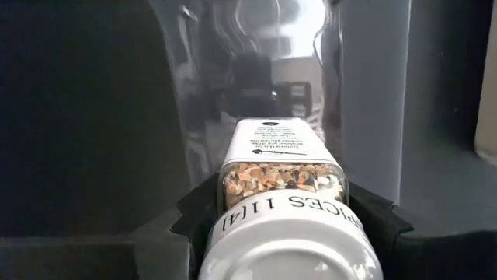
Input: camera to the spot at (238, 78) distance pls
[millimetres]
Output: 219 millimetres
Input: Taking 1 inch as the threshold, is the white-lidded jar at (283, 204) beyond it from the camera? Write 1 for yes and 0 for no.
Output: 1
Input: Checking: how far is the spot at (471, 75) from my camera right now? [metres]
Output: 0.221 metres
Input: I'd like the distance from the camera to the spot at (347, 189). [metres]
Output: 0.083 metres
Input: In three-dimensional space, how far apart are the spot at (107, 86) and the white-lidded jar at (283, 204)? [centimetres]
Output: 22.0 centimetres
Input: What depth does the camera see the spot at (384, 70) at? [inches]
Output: 8.7 inches
